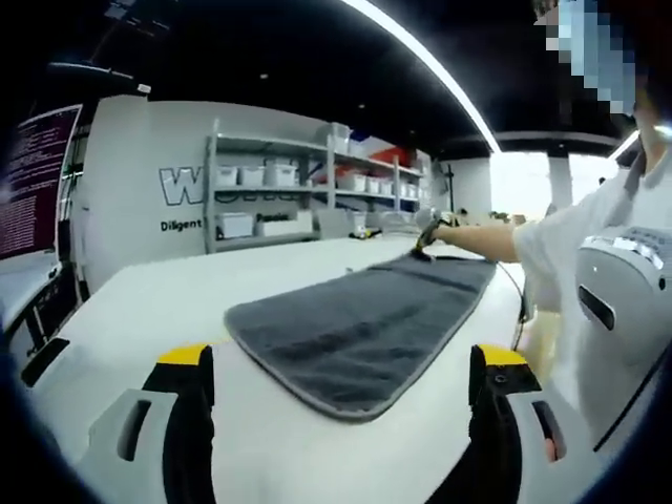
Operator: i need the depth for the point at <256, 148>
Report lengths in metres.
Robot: 2.450 m
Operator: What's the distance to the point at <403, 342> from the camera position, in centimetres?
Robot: 25.5 cm
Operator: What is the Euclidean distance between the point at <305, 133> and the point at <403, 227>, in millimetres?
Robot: 2654 mm
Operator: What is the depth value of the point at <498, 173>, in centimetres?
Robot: 451.6 cm
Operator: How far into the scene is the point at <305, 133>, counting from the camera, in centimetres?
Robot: 319.3 cm
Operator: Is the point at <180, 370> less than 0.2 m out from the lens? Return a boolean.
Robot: true
